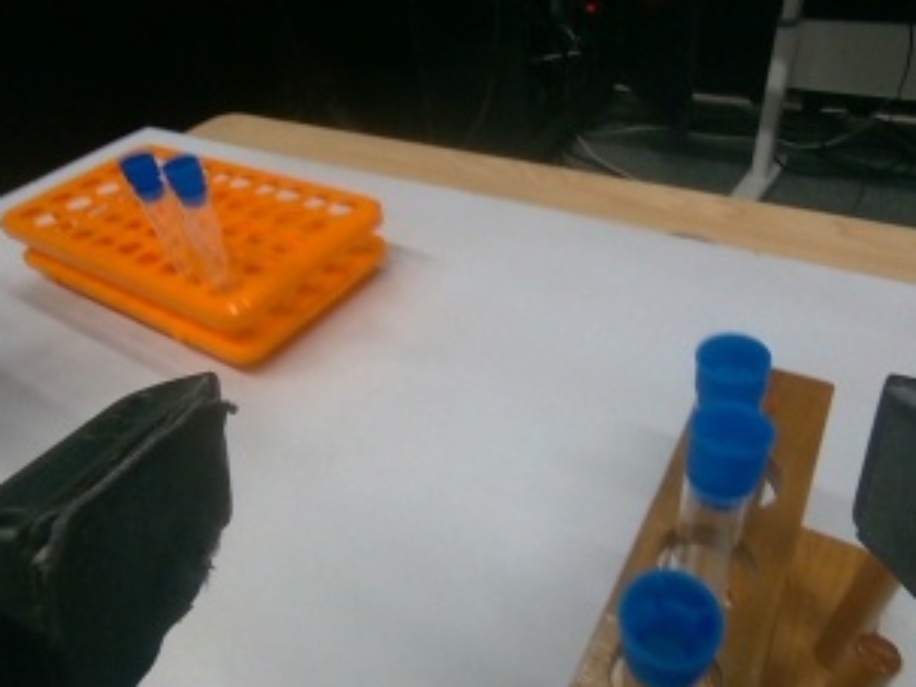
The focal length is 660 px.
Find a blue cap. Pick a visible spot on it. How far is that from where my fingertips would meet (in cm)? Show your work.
Where the fingertips would meet: pixel (525, 400), depth ≈ 11.2 cm
Blue cap: pixel (669, 612), depth ≈ 10.5 cm
Forward = object depth - fingertip depth = 10.5 - 11.2 = -0.7 cm
Right of the fingertips ≈ 2.3 cm
Down from the fingertips ≈ 3.4 cm
Straight-line distance = sqrt(forward^2 + right^2 + down^2) = sqrt((-0.7)^2 + 2.3^2 + 3.4^2) = 4.2 cm
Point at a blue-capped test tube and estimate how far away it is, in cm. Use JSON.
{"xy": [182, 170], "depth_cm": 28.7}
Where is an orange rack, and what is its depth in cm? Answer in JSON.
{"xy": [297, 225], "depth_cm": 37.9}
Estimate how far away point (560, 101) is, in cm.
187.9
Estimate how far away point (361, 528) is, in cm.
27.4
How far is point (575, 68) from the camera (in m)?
1.888
